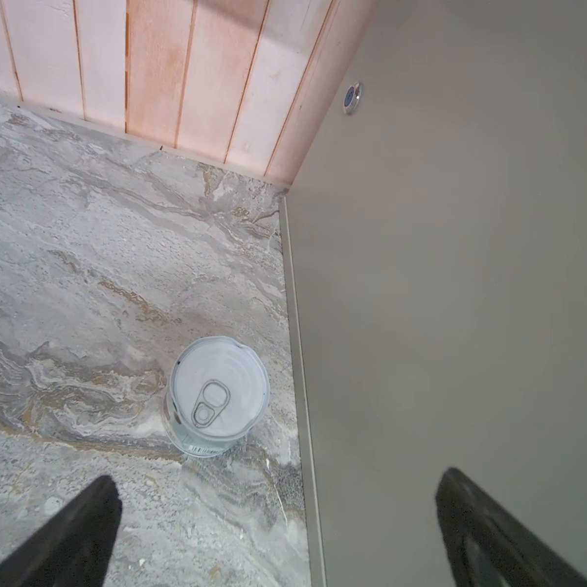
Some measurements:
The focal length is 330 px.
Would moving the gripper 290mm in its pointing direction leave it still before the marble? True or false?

False.

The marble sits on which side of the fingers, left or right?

left

